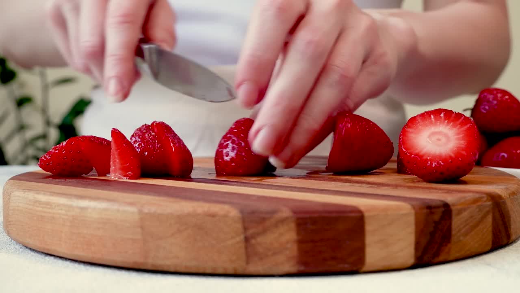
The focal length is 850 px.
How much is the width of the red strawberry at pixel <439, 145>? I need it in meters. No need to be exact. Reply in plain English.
0.04 meters
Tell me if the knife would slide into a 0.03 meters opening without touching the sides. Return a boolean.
true
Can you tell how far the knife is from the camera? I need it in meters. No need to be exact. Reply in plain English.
0.45 meters from the camera.
